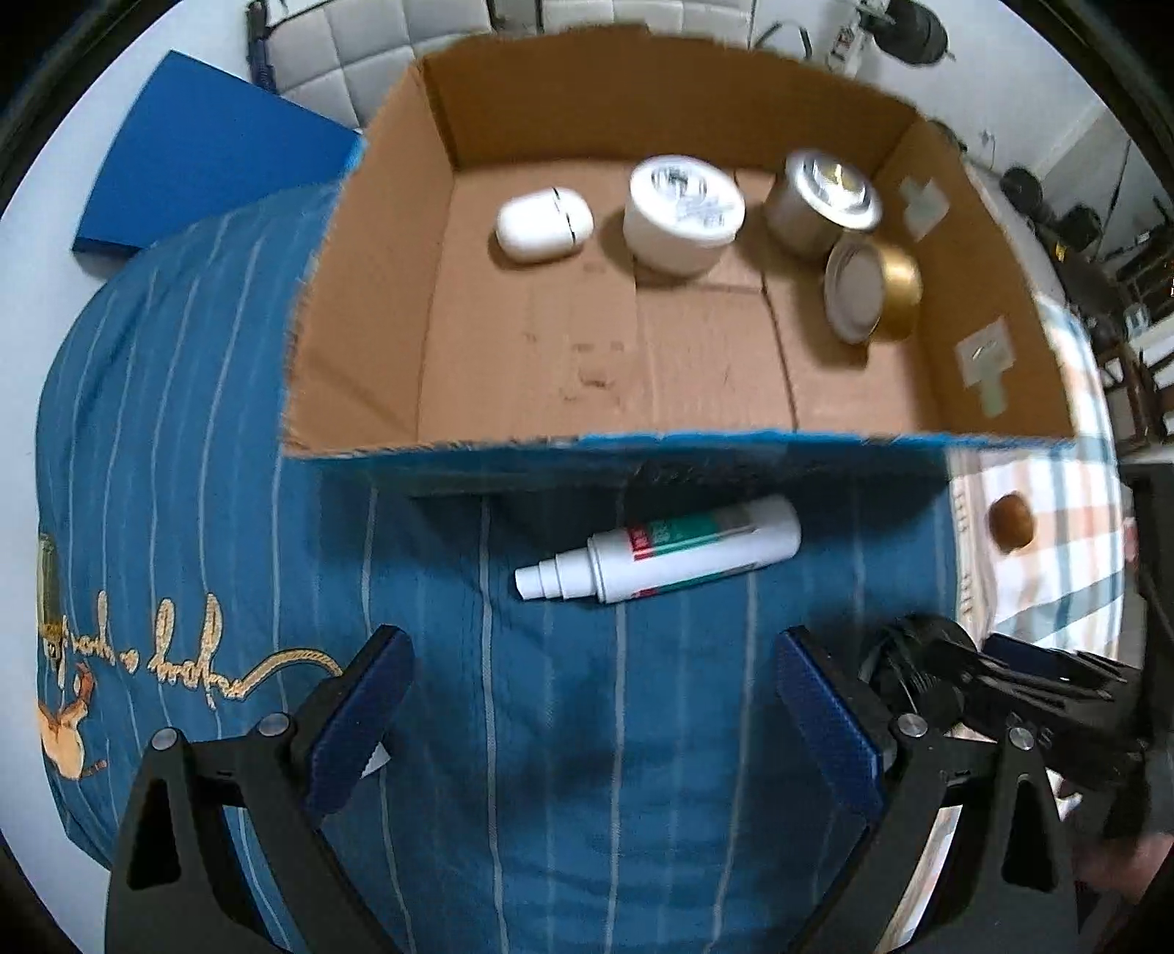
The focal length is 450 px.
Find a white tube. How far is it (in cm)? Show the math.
Pixel: (660, 557)
Edge pixels: (650, 524), (665, 589)
Apparent size = √((665 - 650)² + (589 - 524)²) = 67 px
Actual size ≈ 2.9 cm
Distance from the camera = focal length × actual size / apparent size = 450 × 2.9 / 67 = 19.5 cm
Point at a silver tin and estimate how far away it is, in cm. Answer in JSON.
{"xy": [821, 201], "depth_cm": 18.5}
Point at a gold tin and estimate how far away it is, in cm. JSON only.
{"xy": [877, 290], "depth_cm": 17.4}
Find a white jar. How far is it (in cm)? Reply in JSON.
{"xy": [682, 213], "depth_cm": 19.9}
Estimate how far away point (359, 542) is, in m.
0.208
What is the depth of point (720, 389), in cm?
22.2
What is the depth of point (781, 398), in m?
0.222
